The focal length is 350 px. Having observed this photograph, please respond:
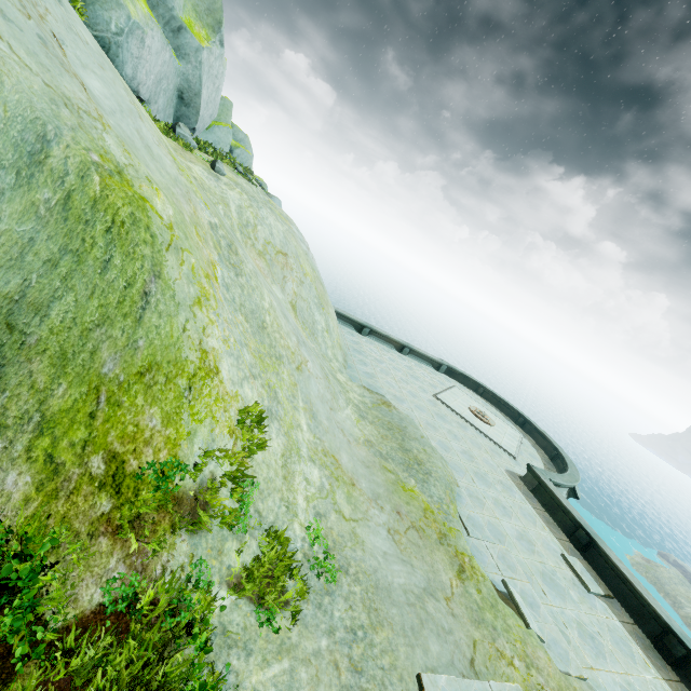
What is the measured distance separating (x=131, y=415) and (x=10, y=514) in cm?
150

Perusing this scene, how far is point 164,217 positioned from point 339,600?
7.12m

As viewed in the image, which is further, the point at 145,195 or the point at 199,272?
the point at 199,272

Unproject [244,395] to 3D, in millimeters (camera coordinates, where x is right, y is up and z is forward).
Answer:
(-1952, -971, 6680)

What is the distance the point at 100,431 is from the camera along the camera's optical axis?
4441 millimetres

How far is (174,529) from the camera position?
4.91 meters

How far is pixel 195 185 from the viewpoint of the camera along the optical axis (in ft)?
27.6

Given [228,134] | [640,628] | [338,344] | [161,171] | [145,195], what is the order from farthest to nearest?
[228,134], [338,344], [640,628], [161,171], [145,195]

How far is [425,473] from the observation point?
11867 mm

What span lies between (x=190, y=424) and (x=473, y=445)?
52.5 feet

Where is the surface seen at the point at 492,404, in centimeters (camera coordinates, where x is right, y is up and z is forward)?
(1184, -473, 2777)

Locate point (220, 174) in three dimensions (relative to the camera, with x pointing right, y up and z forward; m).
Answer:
(-4.97, 6.82, 13.77)

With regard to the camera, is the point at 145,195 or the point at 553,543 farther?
the point at 553,543

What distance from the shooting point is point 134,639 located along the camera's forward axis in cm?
397

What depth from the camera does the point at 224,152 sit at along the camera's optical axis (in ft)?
59.8

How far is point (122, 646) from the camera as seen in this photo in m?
3.85

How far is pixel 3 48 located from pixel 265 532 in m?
7.45

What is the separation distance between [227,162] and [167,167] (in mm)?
11662

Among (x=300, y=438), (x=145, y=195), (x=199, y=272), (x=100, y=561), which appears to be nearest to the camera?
(x=100, y=561)

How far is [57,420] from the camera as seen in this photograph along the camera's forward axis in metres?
4.17

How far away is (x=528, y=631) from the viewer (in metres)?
8.07

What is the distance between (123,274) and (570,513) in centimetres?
1794

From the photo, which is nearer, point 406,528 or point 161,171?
point 161,171
